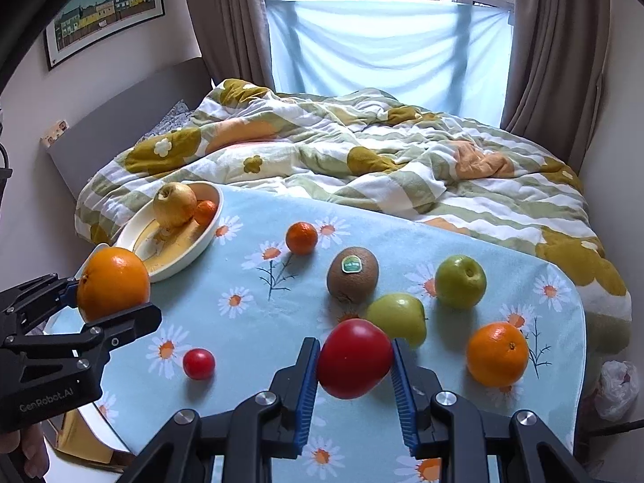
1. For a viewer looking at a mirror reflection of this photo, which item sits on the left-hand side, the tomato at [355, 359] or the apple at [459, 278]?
the apple
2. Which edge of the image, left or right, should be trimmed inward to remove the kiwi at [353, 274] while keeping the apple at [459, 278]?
left
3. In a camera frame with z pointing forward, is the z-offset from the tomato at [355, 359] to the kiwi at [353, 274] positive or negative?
positive
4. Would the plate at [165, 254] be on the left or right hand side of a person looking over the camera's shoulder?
left
